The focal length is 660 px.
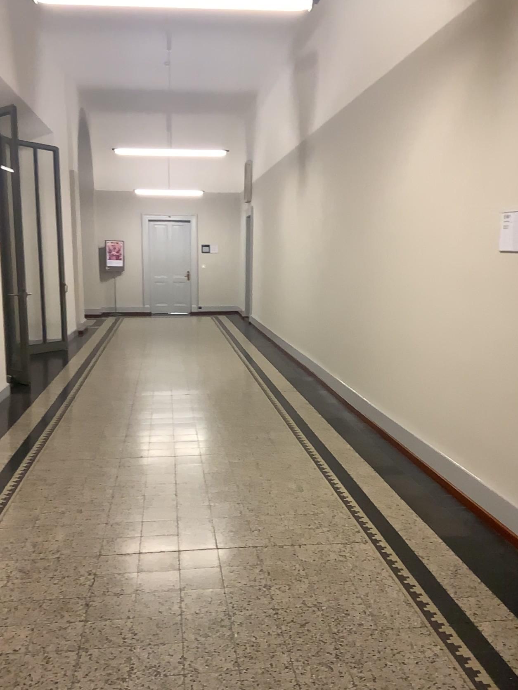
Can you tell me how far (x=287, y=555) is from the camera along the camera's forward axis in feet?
10.9

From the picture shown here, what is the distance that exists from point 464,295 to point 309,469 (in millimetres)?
1571

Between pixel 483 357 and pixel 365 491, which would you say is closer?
pixel 483 357

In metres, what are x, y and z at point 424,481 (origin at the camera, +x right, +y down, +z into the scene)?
(1.10, 0.91, 4.41)

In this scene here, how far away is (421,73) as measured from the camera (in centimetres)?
477

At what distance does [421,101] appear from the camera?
4787 mm

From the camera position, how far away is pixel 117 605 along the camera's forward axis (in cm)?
282

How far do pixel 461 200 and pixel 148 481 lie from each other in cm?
268

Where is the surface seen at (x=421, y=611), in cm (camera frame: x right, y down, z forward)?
(69, 113, 280)

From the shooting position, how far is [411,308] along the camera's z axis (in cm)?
498

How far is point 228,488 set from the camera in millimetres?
4237

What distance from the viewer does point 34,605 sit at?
280 cm

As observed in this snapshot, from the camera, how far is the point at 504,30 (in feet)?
11.9

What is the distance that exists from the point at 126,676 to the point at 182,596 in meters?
0.58

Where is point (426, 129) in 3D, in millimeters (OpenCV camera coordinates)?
(1181, -1518, 4676)

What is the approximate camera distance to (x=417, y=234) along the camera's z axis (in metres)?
4.86

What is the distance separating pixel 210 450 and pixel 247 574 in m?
1.90

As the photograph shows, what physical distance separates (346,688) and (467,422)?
2158 mm

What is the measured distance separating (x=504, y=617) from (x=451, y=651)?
15.4 inches
